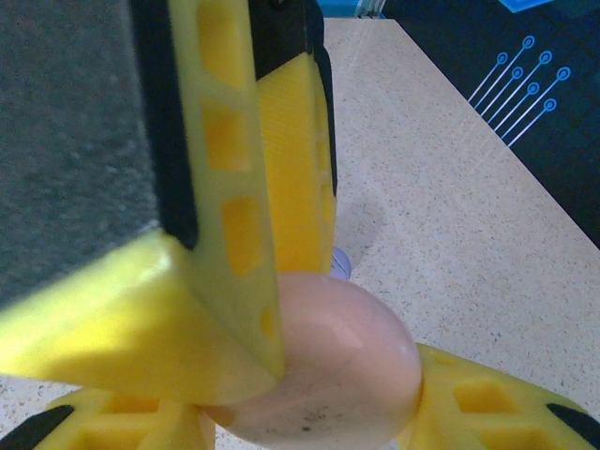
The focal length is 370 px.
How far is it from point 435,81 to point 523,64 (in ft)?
0.47

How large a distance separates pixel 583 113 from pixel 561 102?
3.5cm

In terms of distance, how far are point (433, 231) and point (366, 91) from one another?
264 millimetres

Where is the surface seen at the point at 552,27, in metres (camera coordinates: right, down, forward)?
(0.354, -0.284, 0.512)

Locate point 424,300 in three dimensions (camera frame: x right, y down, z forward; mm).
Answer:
(133, 78, 397)

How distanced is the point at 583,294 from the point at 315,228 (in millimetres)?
521

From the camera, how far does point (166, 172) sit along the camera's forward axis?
34 millimetres

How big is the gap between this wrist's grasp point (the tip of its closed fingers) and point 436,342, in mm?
321

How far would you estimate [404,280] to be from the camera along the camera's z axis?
404 millimetres

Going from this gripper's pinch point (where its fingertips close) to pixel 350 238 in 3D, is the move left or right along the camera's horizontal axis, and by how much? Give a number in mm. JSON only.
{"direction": "right", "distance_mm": 54}

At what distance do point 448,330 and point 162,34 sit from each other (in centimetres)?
40.8

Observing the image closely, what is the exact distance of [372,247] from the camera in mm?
419

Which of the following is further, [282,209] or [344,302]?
[282,209]

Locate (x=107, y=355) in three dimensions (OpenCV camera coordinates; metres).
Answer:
(-0.022, 0.014, 0.041)

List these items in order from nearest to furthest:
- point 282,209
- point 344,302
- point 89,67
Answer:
point 89,67 < point 344,302 < point 282,209

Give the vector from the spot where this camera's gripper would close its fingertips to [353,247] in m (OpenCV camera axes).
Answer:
(0.057, -0.013, 0.318)

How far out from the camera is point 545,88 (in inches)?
21.17

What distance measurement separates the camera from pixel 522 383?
0.224ft

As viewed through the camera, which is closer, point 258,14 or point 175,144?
point 175,144

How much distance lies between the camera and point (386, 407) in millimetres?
66

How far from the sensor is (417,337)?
372 mm

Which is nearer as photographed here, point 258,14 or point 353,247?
point 258,14

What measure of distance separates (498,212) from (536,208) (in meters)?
0.08

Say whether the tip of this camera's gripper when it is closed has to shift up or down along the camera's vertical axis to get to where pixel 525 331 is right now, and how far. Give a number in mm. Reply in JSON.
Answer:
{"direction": "down", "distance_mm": 81}

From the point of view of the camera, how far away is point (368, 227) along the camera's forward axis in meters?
0.43

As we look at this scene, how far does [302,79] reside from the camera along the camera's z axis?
8.0 cm

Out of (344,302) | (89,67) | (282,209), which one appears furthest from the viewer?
(282,209)
